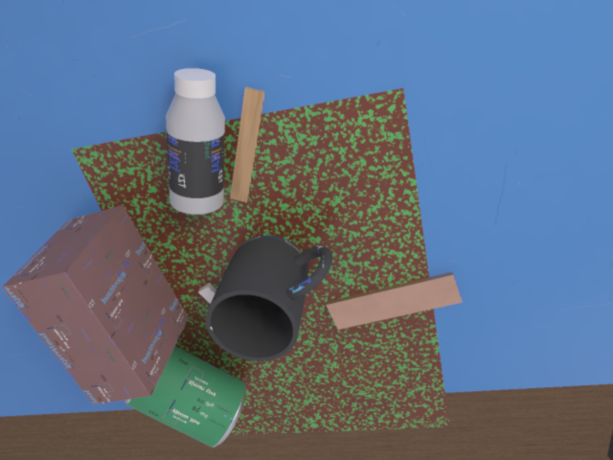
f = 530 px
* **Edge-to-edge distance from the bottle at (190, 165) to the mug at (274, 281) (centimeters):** 4.9
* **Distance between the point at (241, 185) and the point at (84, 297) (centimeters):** 15.7
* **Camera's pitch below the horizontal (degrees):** 57
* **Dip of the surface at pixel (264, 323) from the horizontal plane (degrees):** 89
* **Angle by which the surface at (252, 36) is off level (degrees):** 0
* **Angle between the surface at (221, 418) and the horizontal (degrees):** 42
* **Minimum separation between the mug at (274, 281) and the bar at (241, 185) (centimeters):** 3.7
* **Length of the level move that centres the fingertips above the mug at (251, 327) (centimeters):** 23.5
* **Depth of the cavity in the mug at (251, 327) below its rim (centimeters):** 7.8
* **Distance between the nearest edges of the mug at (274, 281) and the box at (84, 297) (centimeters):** 7.1
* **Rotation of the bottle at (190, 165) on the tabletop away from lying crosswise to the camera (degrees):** 84
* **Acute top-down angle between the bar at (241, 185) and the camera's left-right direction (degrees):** 79
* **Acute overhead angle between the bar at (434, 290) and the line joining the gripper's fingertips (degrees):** 23
